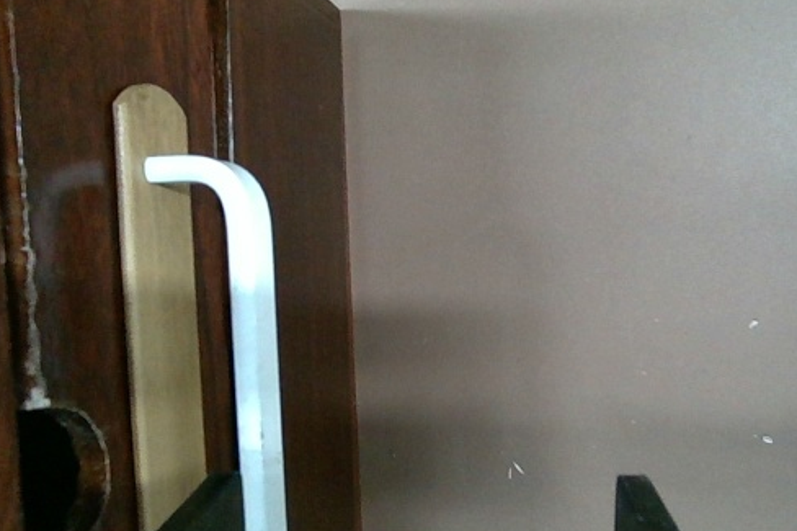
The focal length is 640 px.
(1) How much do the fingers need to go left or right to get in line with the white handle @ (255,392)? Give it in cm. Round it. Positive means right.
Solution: -5
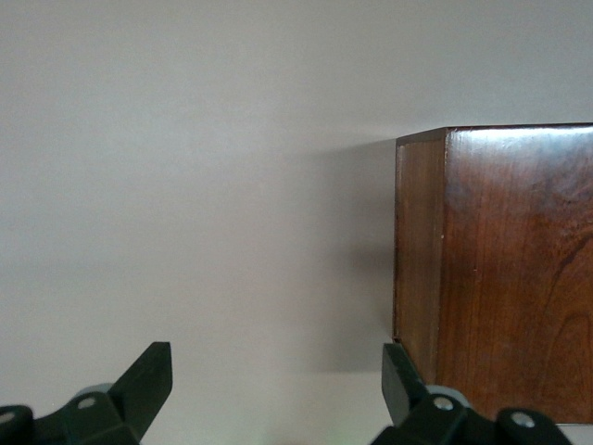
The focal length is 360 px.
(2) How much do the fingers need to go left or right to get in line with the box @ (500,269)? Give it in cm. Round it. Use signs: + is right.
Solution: +23
